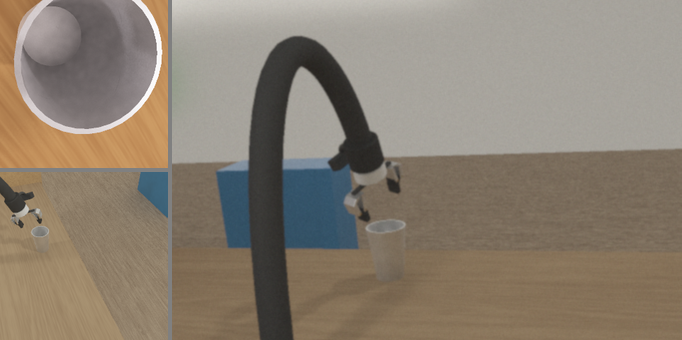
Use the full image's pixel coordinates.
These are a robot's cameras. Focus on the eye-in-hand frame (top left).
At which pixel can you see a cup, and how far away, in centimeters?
[87,57], 23.7 centimeters

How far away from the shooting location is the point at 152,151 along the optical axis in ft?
1.039

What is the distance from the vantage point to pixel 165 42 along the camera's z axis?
0.286 m

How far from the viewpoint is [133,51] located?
182 millimetres

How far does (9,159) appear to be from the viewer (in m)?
0.269

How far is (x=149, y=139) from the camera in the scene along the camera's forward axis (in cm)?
31.2

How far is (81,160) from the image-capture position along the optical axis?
0.292m
